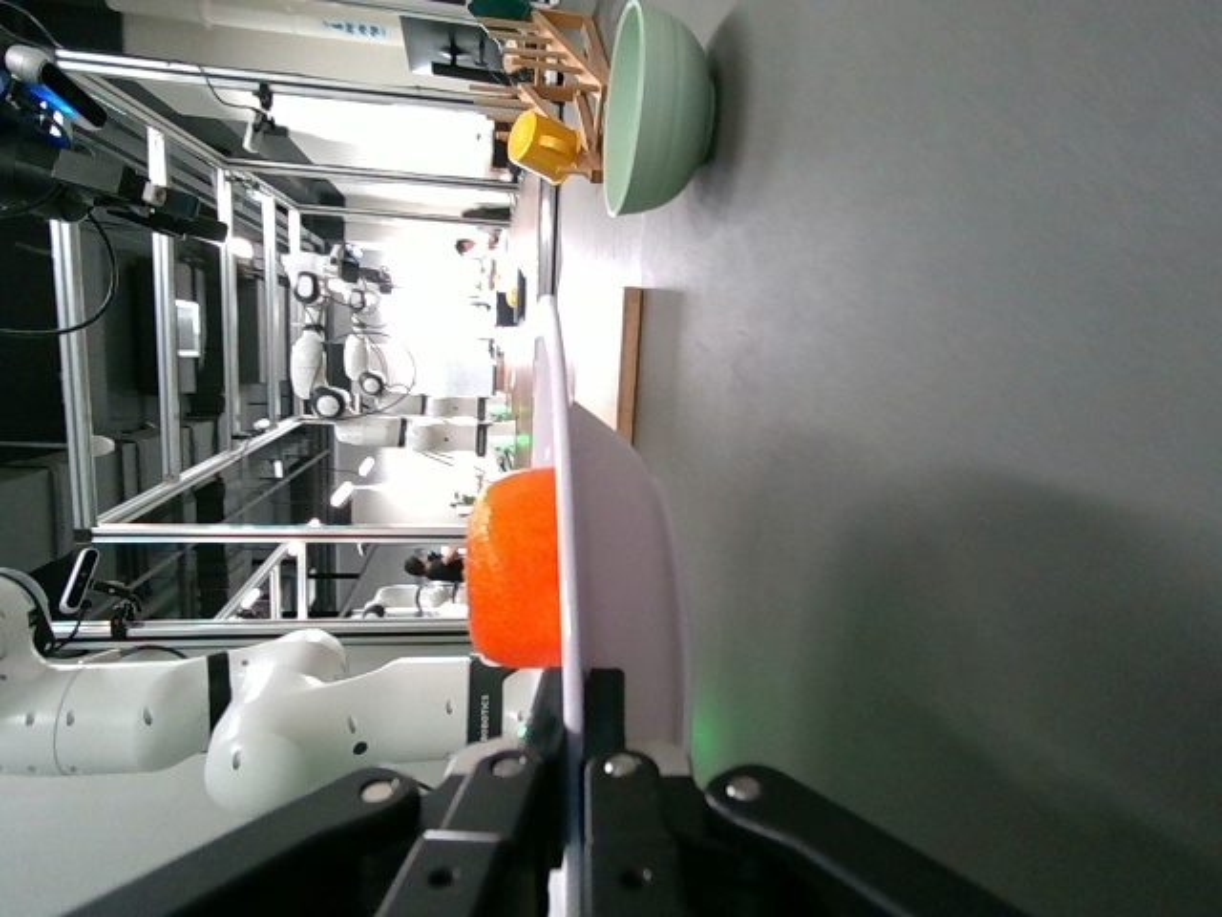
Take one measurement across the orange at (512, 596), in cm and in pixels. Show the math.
Physical size ≈ 5.7 cm
Endpoints: (507, 475), (516, 666)
Apparent size = sqrt((516 - 507)^2 + (666 - 475)^2) = 191 px
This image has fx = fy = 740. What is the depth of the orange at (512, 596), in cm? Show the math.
Depth = focal length * physical size / apparent size = 740 * 5.7 / 191 = 22.1 cm
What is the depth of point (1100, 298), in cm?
17.4
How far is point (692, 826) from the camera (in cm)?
11.0
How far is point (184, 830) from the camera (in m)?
0.877
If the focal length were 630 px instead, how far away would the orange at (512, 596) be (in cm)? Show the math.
Depth = focal length * physical size / apparent size = 630 * 5.7 / 191 = 18.8 cm
